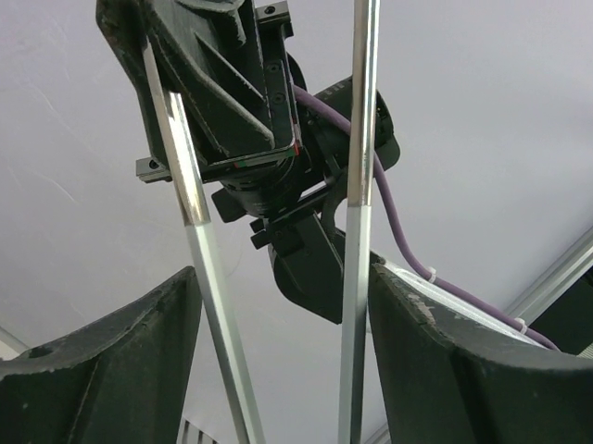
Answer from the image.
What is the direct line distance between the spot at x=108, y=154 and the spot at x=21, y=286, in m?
0.230
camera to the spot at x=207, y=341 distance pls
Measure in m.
0.627
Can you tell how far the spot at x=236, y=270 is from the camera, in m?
0.610
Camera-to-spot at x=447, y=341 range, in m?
0.080
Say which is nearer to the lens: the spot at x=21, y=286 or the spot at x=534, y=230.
spot at x=21, y=286
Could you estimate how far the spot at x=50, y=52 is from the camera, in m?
0.515
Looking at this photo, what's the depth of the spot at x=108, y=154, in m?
0.550
